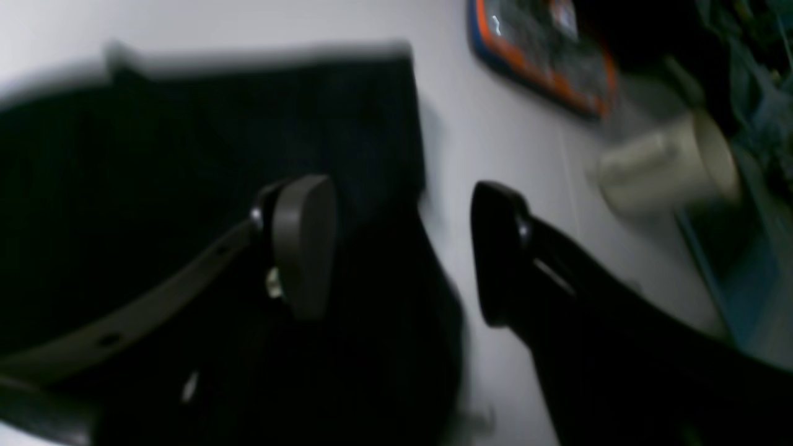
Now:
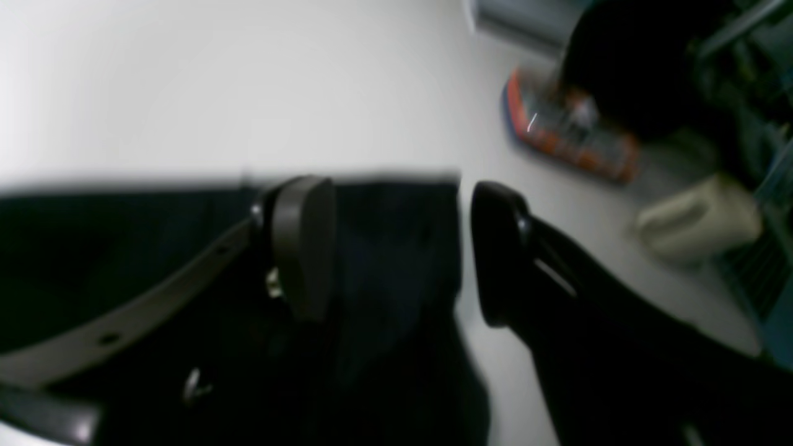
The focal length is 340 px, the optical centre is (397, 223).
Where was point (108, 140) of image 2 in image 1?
out of view
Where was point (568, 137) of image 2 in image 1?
[538, 57]
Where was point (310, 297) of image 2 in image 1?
on the gripper
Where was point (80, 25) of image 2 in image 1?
out of view
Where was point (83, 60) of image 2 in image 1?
out of view
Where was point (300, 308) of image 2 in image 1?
on the gripper
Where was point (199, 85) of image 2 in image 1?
out of view
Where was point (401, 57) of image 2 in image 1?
out of view
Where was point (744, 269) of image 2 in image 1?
[702, 222]
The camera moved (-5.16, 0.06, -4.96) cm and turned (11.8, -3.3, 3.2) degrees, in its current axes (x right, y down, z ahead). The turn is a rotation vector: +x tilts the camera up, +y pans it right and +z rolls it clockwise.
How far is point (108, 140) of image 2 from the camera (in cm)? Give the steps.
Same point in image 1: out of view, so can't triangulate
Estimated depth ≈ 22.5 cm
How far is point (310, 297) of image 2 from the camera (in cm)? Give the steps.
Same point in image 1: it moves with the camera, so can't triangulate
Estimated depth ≈ 8.9 cm
